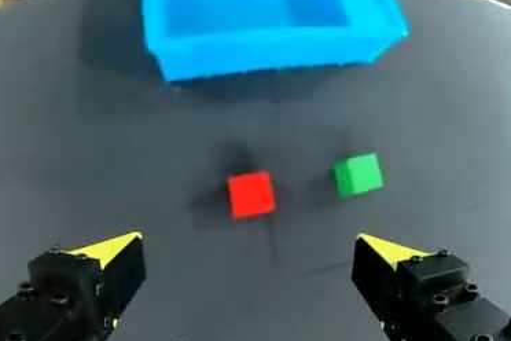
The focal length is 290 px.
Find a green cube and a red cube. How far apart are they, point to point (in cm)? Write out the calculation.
Green cube: pixel (356, 173), depth ≈ 23.2 cm
Red cube: pixel (250, 190), depth ≈ 21.7 cm
Offset across the image ≈ 9.0 cm
Depth offset = 23.2 - 21.7 = 1.5 cm
Total distance = √(offset across the image² + depth offset²) = √(9.0² + 1.5²) = 9.1 cm
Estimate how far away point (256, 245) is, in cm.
23.4
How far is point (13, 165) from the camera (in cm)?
21.6
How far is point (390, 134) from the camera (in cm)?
27.9
